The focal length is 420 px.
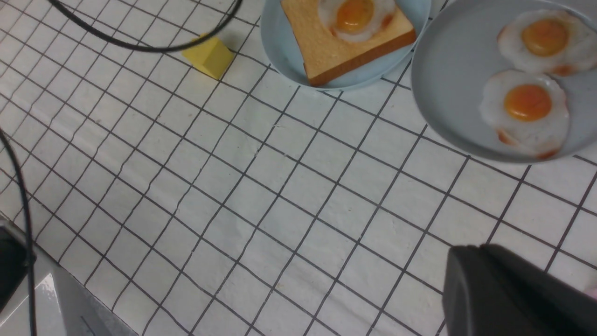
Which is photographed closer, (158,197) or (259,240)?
(259,240)

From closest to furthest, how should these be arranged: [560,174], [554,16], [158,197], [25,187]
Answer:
[560,174] → [554,16] → [158,197] → [25,187]

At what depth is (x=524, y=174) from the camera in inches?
14.57

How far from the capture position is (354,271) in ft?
1.277

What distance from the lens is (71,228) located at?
1.661 feet

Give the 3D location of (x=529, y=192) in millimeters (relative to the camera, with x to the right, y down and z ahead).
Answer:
(190, 14, 365)

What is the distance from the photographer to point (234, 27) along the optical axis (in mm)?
521

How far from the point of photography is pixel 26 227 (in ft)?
1.707

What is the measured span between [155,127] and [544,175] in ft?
1.372

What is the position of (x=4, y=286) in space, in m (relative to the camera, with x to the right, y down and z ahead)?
(-0.335, 0.123, 0.467)

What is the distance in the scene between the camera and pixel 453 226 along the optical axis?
37.5 cm

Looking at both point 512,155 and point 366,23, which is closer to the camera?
point 512,155

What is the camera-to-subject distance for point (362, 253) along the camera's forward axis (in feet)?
1.286

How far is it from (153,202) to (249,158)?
12.3cm

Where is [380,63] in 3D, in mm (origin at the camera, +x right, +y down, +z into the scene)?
(76, -117, 440)

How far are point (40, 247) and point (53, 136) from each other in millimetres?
148

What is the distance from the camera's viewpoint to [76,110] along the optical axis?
56.3 cm

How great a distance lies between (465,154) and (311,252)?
17.0 cm

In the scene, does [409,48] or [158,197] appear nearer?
[409,48]

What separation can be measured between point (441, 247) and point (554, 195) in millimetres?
102

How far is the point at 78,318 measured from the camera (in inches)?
20.60

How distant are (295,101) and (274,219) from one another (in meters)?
0.131

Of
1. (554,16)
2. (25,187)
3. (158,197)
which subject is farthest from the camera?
(25,187)
